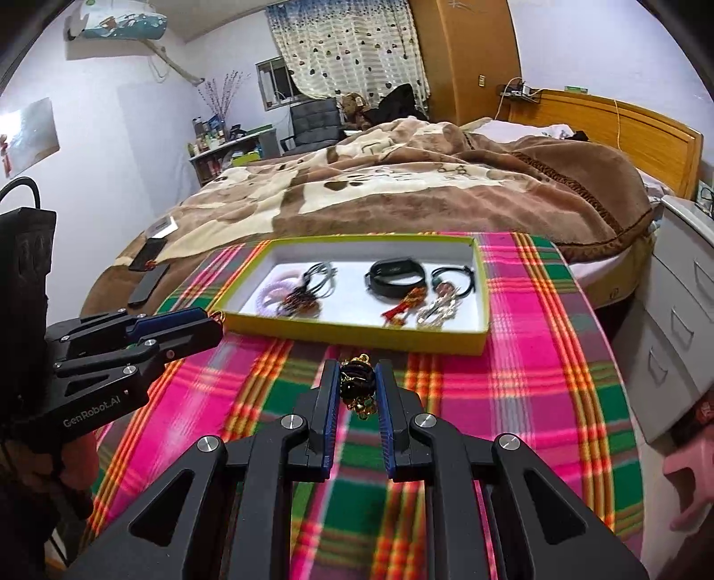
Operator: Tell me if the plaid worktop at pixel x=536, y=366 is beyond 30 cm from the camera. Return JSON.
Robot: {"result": false}
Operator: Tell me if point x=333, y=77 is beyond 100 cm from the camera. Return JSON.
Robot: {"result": true}
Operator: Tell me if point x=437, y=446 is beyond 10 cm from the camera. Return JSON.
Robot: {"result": false}
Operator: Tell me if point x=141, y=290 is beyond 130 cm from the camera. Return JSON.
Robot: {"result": false}
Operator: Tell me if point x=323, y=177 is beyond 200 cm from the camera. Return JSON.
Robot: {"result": false}
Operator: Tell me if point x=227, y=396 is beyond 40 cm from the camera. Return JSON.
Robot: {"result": false}
